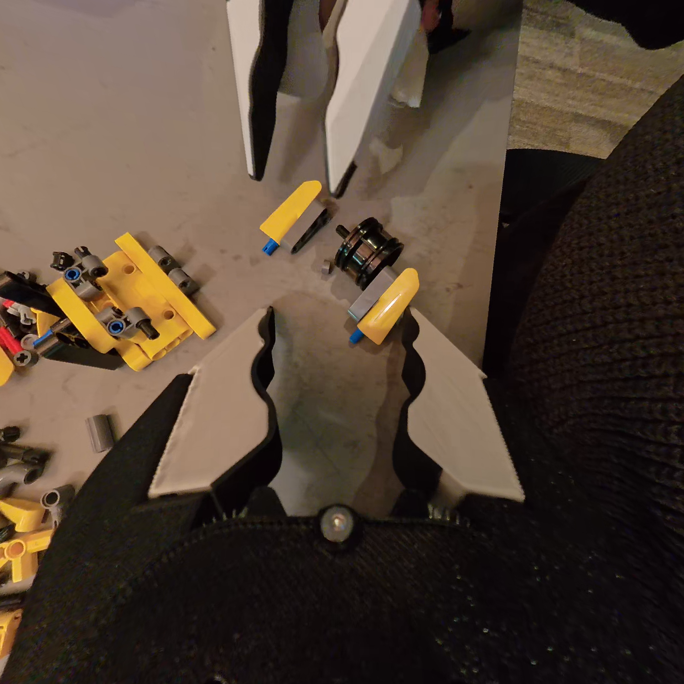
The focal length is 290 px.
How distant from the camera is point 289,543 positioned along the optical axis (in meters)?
0.049

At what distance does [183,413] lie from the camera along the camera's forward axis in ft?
0.258

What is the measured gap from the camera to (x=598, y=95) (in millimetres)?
1200

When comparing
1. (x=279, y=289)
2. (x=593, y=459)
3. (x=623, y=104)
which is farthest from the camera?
(x=623, y=104)

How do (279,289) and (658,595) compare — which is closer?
(658,595)

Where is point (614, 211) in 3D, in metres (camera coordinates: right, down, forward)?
(0.107, -0.051, 0.112)

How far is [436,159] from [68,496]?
0.261 m

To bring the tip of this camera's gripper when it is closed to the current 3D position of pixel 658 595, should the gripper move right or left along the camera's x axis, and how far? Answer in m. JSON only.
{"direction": "right", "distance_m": 0.092}

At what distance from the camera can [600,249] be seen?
109mm

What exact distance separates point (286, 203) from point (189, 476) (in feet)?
0.449

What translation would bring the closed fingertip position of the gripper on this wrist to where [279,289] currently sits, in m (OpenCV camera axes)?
(-0.034, -0.014, 0.003)

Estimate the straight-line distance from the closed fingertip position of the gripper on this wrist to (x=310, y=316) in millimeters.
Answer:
17

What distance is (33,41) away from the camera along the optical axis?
0.179 metres

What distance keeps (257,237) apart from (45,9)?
0.702 ft

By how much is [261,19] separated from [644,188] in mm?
162

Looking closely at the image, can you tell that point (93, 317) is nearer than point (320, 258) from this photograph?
Yes

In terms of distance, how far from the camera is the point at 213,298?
15.2cm

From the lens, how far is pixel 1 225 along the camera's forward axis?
0.500 feet

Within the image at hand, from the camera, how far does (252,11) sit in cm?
11.6

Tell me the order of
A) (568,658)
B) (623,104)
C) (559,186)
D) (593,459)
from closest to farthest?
1. (568,658)
2. (593,459)
3. (559,186)
4. (623,104)

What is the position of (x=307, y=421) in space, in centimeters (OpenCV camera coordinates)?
(-1.7, 3.9, 14.2)

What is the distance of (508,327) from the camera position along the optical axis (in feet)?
0.522

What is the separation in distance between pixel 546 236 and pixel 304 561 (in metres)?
0.194

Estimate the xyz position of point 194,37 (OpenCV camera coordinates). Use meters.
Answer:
(-0.097, -0.201, 0.189)

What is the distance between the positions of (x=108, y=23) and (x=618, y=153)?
0.307 m

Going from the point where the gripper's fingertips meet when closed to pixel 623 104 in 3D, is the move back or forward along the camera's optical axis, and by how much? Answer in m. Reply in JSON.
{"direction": "forward", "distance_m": 1.049}
